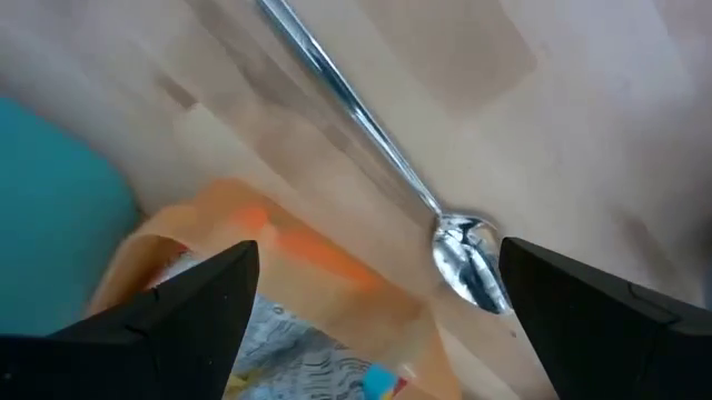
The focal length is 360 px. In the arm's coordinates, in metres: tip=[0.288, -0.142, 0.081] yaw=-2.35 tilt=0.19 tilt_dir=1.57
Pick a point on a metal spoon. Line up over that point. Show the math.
Metal spoon: at (367, 122)
Spot straight below the gripper: (398, 154)
Offset right in the image ≈ -0.016 m
Offset up in the image ≈ 0.016 m
Image right, in the arm's axes = (cos(yaw), sin(yaw)) = (cos(-2.35), sin(-2.35)) = (-0.703, -0.711)
Image up, in the arm's axes = (-sin(yaw), cos(yaw)) = (0.711, -0.703)
Move = offset right · image right + offset up · image up = -0.016 · (-0.703, -0.711) + 0.016 · (0.711, -0.703) = (0.023, 0.000) m
Target = tip + move = (0.288, -0.142) + (0.023, 0.000) = (0.311, -0.142) m
Length of the move = √(0.023² + 0.000²) = 0.023 m
Lined up to begin with (within 0.02 m)? 0.023 ≥ 0.02, so no
